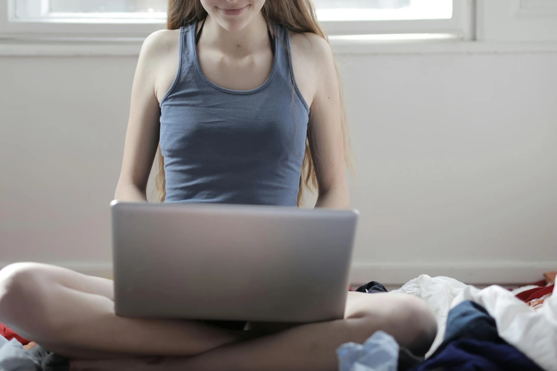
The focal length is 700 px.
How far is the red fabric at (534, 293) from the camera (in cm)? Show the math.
Edge pixels: (516, 297), (554, 284)
Actual size: about 9.7 cm
Size in the image = sqrt((554 - 516)^2 + (297 - 284)^2) = 40 px
Depth = focal length * actual size / size in the image = 700 * 9.7 / 40 = 169.7 cm
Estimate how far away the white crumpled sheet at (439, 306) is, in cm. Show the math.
Edge pixels: (407, 282), (440, 344)
Actual size: about 16.5 cm
Size in the image = sqrt((440 - 407)^2 + (344 - 282)^2) = 70 px
Depth = focal length * actual size / size in the image = 700 * 16.5 / 70 = 165.0 cm
